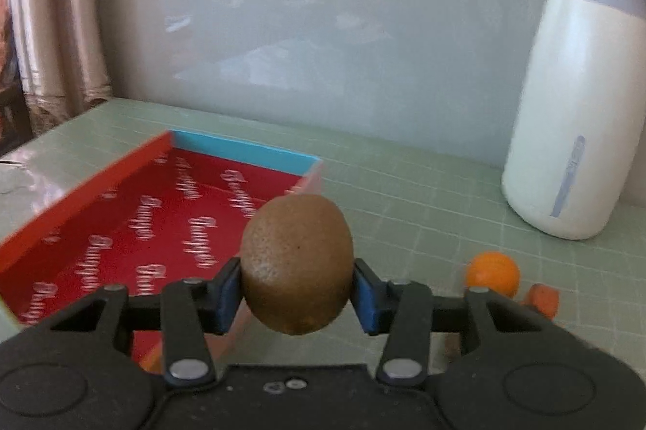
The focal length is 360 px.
If the brown kiwi were picked up and set down at the small orange fruit at [492, 270], which way would it have moved across the image: left or right? right
Would getting the brown kiwi to the small orange fruit at [492, 270] involve moving it closer to the camera or farther from the camera? farther
Is the brown kiwi narrow enough for the fingers, given they open to 20 millimeters? Reply YES or NO. NO
